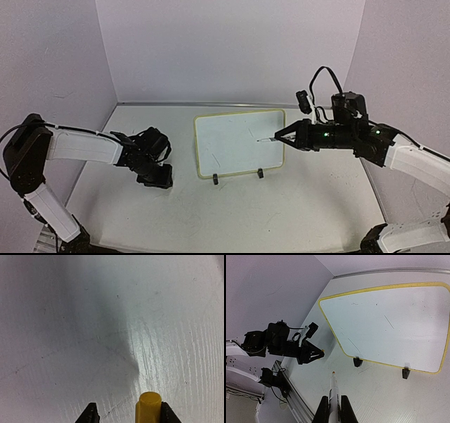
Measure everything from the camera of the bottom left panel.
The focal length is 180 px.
| fingertips → the yellow cap at pixel (148, 416) | 1.8 cm |
